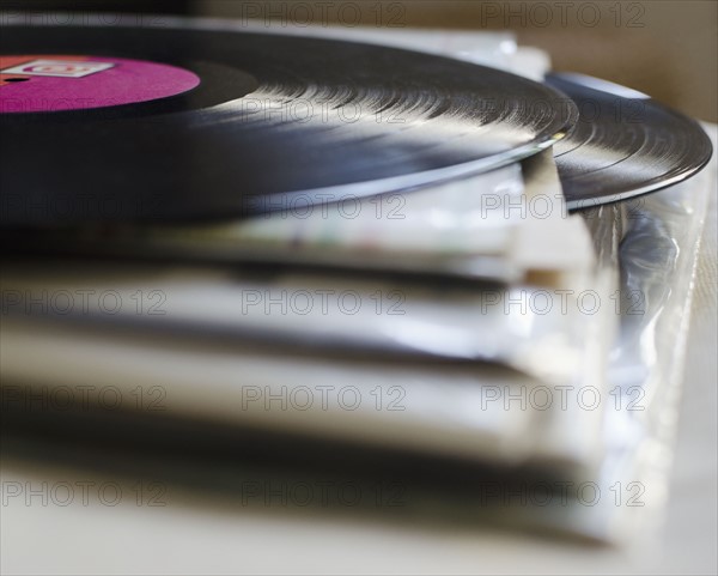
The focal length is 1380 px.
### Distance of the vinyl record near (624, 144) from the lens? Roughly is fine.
Maybe 37 cm.

